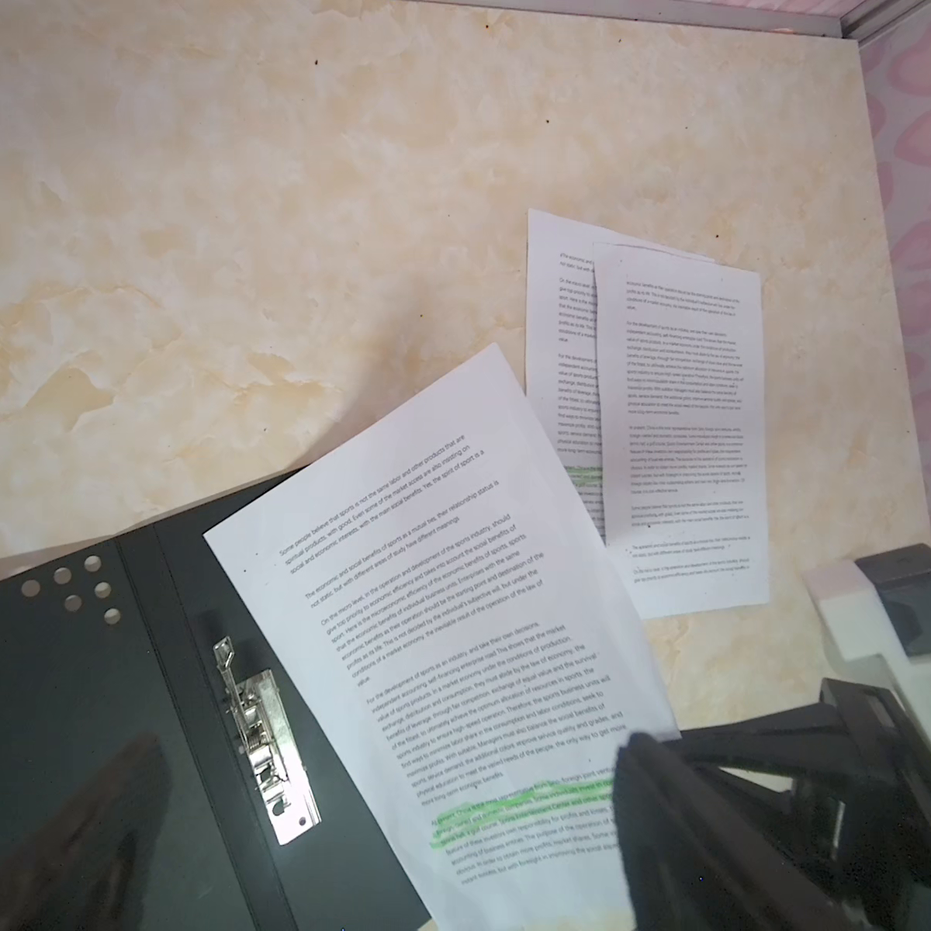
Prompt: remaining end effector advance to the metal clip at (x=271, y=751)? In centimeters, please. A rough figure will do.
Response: about 15 cm

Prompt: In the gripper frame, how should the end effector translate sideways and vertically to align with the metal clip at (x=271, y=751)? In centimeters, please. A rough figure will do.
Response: 7 cm left, 21 cm down

